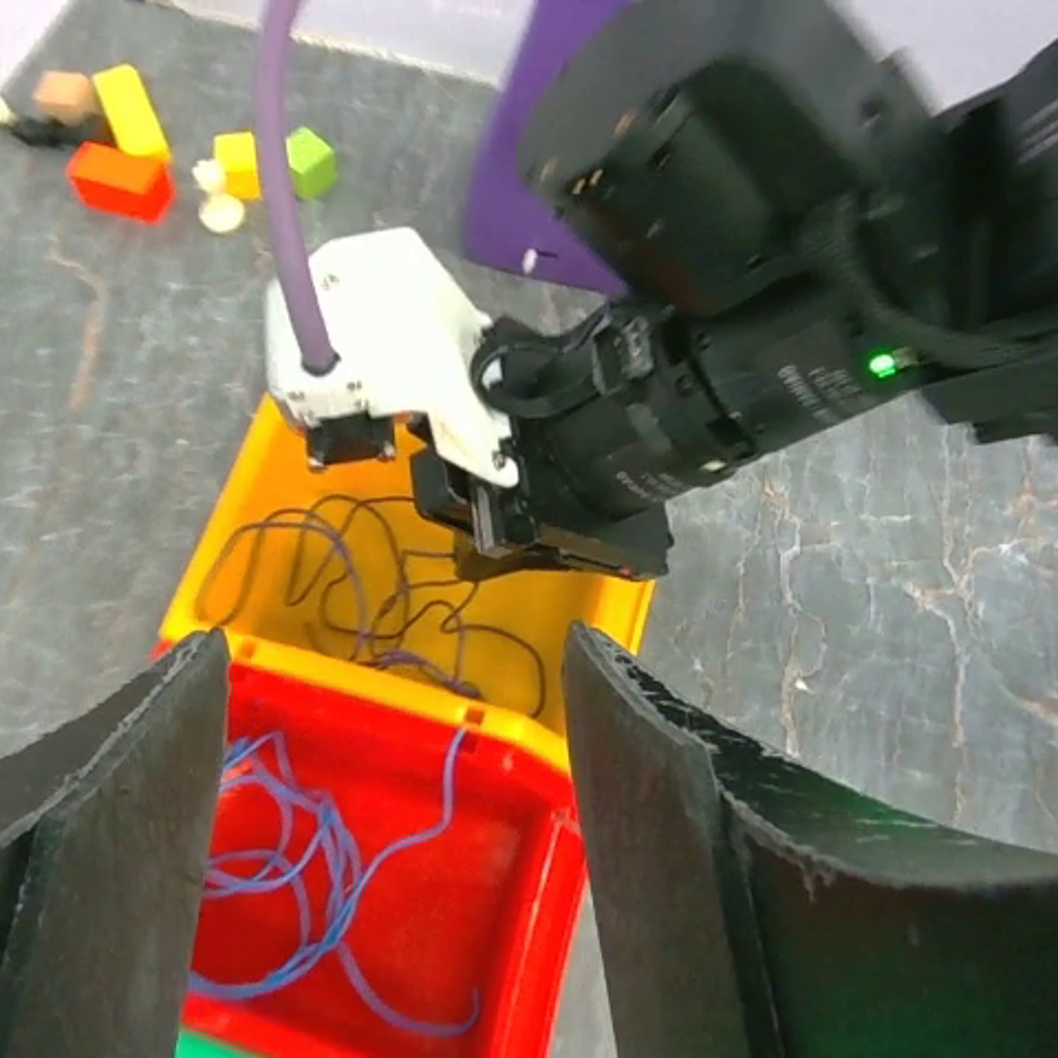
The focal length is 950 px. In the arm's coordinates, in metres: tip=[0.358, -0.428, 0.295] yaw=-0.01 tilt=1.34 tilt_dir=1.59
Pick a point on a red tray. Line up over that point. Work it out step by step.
Red tray: at (459, 931)
Where the gripper would land: (459, 870)
Error right in the picture: about -0.001 m
Error up in the picture: about -0.024 m
Picture right, in the arm's axes = (cos(yaw), sin(yaw)) = (cos(-0.01), sin(-0.01)) = (1.000, -0.010)
Picture up, in the arm's axes = (-sin(yaw), cos(yaw)) = (0.010, 1.000)
Move = error right * picture right + error up * picture up = -0.001 * (1.000, -0.010) + (-0.024) * (0.010, 1.000) = (-0.001, -0.024) m
Goal = tip + move = (0.358, -0.428) + (-0.001, -0.024) = (0.357, -0.452) m
Length of the move = sqrt((-0.001)^2 + (-0.024)^2) = 0.024 m
Lined up already (within 0.02 m)? 0.024 >= 0.02, so no
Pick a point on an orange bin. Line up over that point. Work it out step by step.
Orange bin: at (272, 589)
Where the gripper would land: (459, 870)
Error right in the picture: about -0.080 m
Error up in the picture: about 0.118 m
Picture right, in the arm's axes = (cos(yaw), sin(yaw)) = (cos(-0.01), sin(-0.01)) = (1.000, -0.010)
Picture up, in the arm's axes = (-sin(yaw), cos(yaw)) = (0.010, 1.000)
Move = error right * picture right + error up * picture up = -0.080 * (1.000, -0.010) + 0.118 * (0.010, 1.000) = (-0.079, 0.119) m
Goal = tip + move = (0.358, -0.428) + (-0.079, 0.119) = (0.279, -0.309) m
Length of the move = sqrt((-0.079)^2 + 0.119^2) = 0.143 m
Lined up already (within 0.02 m)? 0.143 >= 0.02, so no
